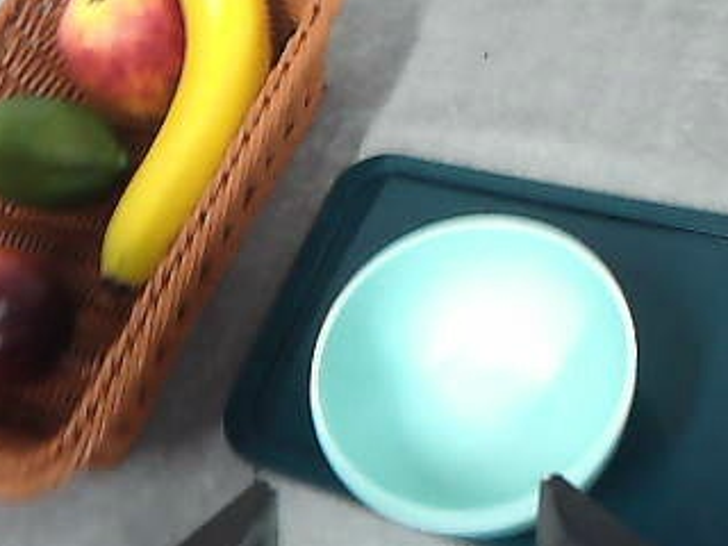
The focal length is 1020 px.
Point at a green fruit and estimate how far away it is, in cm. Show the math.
Position in the image: (44, 151)
Opposite edges: (35, 205), (65, 100)
Size in the image = √((65 − 35)² + (205 − 100)²) = 109 px
Actual size ≈ 5.3 cm
Distance from the camera = focal length × actual size / size in the image = 1020 × 5.3 / 109 = 49.6 cm
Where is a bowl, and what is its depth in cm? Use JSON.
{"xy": [472, 374], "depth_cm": 42.3}
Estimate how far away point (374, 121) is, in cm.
51.6
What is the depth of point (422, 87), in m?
0.519
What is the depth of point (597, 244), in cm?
44.4
